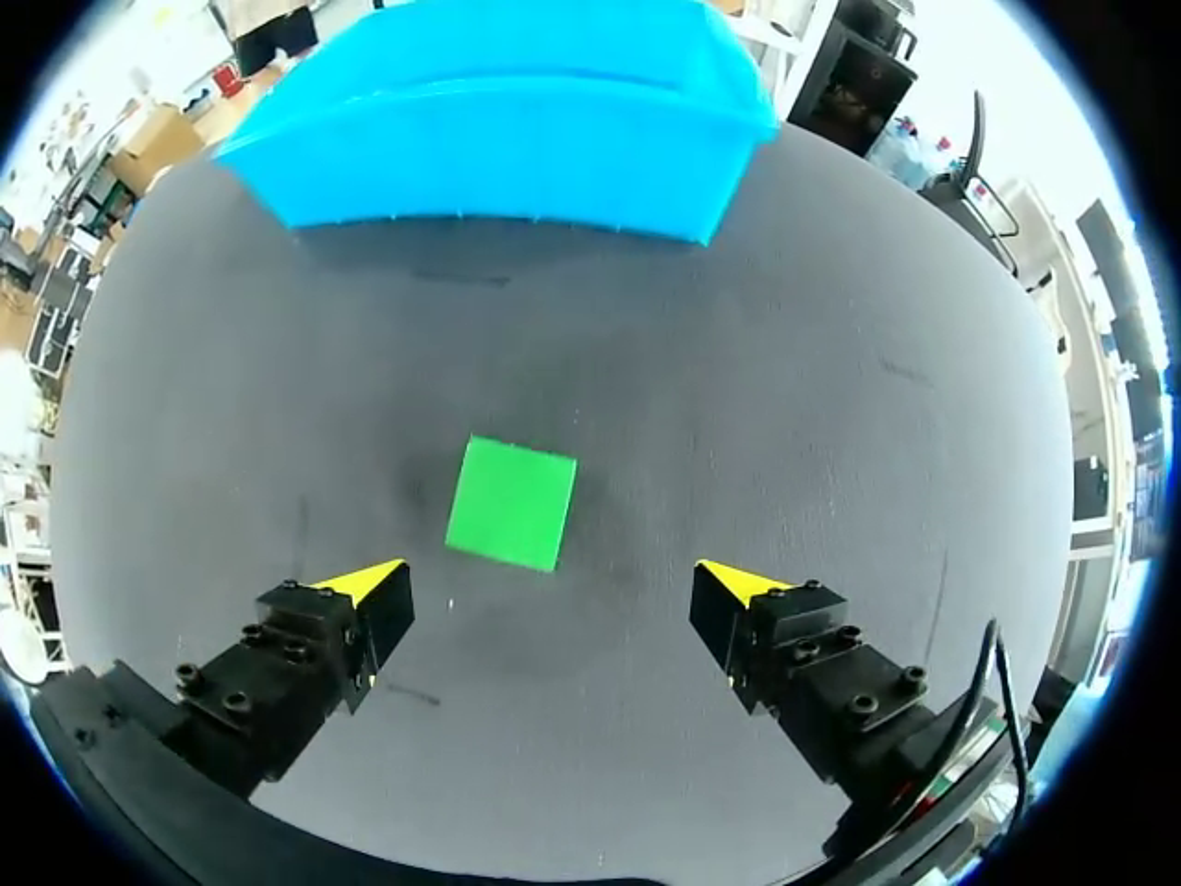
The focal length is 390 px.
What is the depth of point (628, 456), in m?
0.12
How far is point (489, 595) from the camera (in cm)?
11.6
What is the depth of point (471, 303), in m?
0.14
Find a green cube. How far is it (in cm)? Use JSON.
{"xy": [513, 490], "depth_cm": 9.7}
